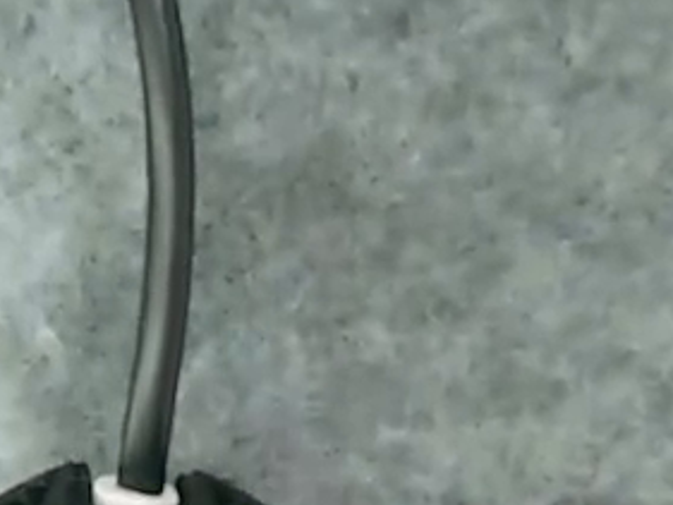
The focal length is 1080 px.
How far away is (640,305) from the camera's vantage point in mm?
127

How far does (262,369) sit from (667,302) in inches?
1.82

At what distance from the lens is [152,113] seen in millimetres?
112

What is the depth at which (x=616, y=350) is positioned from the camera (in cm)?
12.7

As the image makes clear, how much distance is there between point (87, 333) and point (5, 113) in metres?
0.027

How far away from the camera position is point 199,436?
12.4 centimetres

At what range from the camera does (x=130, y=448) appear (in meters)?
0.114

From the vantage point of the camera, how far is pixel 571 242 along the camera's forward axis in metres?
0.126

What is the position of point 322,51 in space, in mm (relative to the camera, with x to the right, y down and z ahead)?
(-2, -22, 122)

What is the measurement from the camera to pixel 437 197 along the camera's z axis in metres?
0.124

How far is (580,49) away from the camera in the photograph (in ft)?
0.407

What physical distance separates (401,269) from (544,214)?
0.017 meters

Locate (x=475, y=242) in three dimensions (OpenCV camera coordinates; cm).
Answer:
(1.6, -0.1, 12.5)

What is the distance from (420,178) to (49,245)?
0.140 ft

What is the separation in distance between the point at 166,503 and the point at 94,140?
41 millimetres

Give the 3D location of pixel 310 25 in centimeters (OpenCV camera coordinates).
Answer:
(-0.3, -2.5, 12.1)

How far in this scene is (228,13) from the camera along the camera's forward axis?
0.396ft
